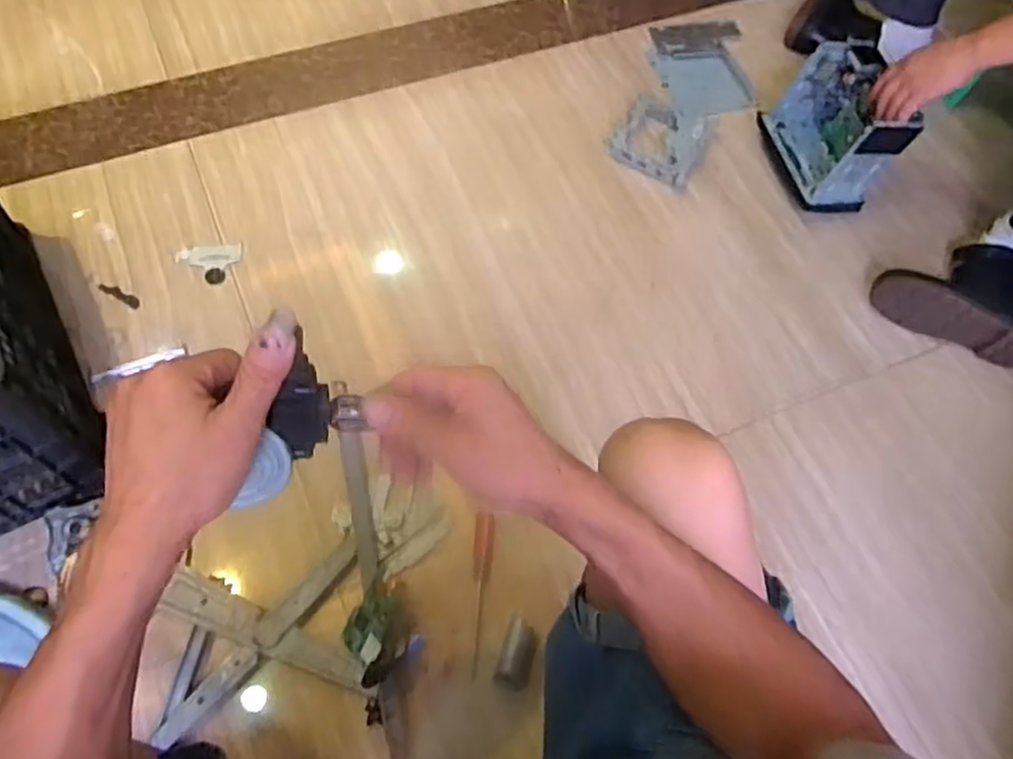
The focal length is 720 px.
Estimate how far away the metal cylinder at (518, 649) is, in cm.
82.7
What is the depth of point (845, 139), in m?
1.089
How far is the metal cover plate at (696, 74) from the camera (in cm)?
132.5
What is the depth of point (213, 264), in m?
1.088
